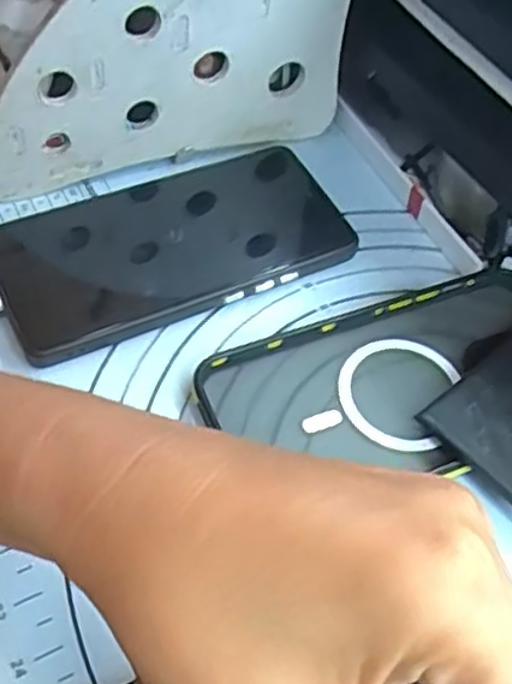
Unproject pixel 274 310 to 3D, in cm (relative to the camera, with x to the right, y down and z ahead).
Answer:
(0.8, -1.4, 34.7)

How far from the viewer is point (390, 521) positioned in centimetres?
15.8

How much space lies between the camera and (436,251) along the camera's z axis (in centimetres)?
37.8

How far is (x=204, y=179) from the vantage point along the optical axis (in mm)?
403

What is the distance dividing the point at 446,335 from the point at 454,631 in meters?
0.212

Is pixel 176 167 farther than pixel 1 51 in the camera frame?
Yes

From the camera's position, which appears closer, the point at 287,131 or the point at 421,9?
the point at 421,9

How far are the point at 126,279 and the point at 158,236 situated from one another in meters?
0.035

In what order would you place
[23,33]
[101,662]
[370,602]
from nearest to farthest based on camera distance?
[370,602]
[101,662]
[23,33]

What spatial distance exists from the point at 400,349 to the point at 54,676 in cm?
18.9

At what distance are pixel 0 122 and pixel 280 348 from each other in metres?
0.155

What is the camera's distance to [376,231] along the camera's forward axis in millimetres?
378

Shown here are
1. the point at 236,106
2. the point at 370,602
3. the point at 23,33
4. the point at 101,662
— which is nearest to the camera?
the point at 370,602

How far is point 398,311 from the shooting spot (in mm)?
346

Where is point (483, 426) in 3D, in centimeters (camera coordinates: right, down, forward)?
(8.8, 3.3, 29.8)

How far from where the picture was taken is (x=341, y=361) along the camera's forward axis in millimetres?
332

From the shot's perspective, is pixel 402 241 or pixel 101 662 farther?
pixel 402 241

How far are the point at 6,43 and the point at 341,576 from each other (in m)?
0.273

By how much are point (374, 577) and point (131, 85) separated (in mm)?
260

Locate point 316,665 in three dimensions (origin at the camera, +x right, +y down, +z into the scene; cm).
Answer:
(1.2, 6.4, 15.2)

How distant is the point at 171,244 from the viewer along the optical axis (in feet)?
1.421

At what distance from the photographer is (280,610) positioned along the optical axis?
15.2cm

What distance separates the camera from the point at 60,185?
1.207 feet
